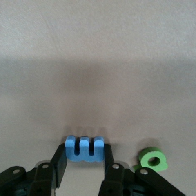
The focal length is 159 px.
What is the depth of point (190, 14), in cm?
12.1
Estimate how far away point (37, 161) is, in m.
0.16
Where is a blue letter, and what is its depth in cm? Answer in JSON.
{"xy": [84, 147], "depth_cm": 14.5}
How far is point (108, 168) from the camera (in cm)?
11.4
